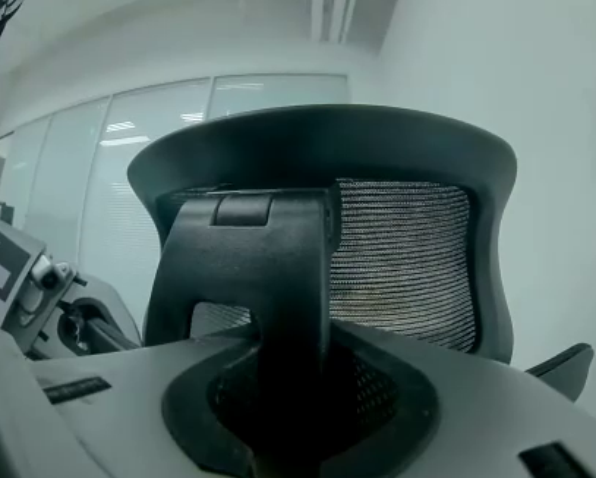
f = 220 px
**From the camera, how far is point (167, 38)? Tell me briefly.**
Depth: 1.42 m.

**How far does the camera sit from point (147, 283)? Answer in a sentence.**
That's 1.42 m.

**Is point (189, 59) out past 2.4 m from the camera? Return a boolean.**
false

**Would you say point (133, 249) sits under 2 m away from the camera? Return a boolean.**
true

**Find the distance between point (147, 283) and point (283, 15). Tell me briefly.**
Approximately 2.45 m.

**Is distance camera to point (283, 15) smaller than 0.7 m? Return a boolean.**
false

**Check whether the distance from the camera to point (249, 85) exceeds 0.8 m. Return a boolean.**
true

**From the camera, how far is point (180, 74)? Answer in a sentence.**
The depth is 1.42 m.

